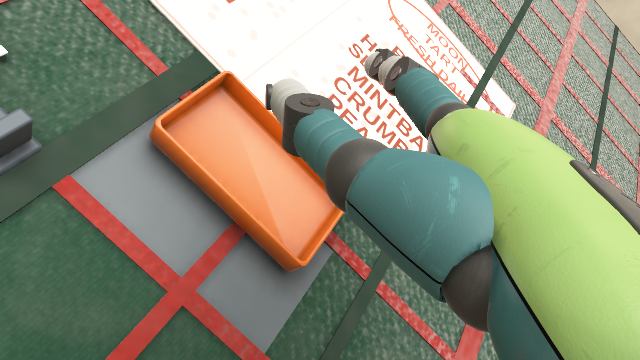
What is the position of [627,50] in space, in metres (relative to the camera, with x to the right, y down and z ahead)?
(0.683, -0.288, 0.993)

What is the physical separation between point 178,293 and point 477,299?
0.228 metres

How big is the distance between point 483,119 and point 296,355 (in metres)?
0.239

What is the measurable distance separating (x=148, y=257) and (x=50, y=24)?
6.90 inches

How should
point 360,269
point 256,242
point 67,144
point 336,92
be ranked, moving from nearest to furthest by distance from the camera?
1. point 67,144
2. point 256,242
3. point 360,269
4. point 336,92

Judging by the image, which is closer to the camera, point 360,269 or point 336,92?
point 360,269

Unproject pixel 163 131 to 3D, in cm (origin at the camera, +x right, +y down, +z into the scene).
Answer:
(-10.1, -3.1, 29.0)

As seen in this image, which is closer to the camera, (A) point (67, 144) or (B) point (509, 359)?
(B) point (509, 359)

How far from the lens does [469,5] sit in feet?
2.167

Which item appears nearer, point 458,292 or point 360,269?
point 458,292

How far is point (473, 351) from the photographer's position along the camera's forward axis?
1.288 feet

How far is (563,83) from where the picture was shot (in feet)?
2.387

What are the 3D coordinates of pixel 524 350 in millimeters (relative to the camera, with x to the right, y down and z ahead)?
(35, 29, 77)

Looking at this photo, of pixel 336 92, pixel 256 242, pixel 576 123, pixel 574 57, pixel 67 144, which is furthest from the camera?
pixel 574 57

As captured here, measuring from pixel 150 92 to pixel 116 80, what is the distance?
0.077ft

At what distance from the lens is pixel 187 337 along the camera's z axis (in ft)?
0.900

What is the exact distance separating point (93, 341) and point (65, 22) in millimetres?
216

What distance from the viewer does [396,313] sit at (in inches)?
14.44

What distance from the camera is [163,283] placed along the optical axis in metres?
0.277

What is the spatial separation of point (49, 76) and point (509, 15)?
67.8 centimetres

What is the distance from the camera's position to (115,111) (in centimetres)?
30.4

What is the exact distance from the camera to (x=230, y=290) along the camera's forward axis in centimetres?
30.0

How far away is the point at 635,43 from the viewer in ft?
5.316
